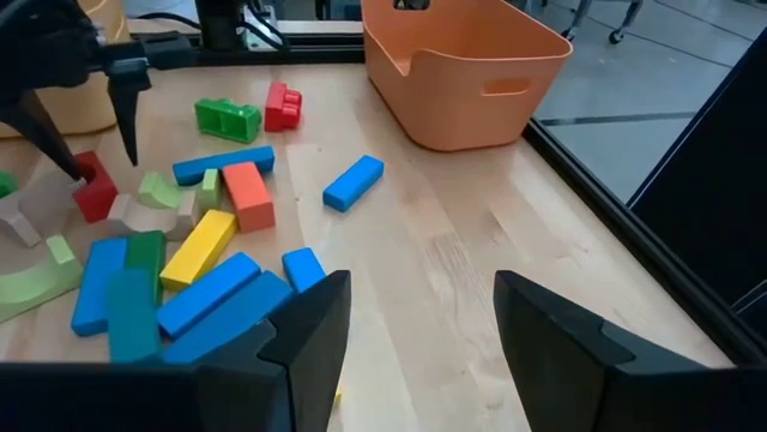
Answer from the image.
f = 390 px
**Question:** In the robot's view, is the green block near (228, 120) wider than 2 in?
**Answer:** No.

**Question:** When the green block near (228, 120) is moved to the blue block near (344, 191), does it go right or left in the photo?
**Answer:** Right.

**Question:** The blue block near (344, 191) is the goal: which vertical direction on screen gets the green block near (228, 120) there?
**Answer:** Down.

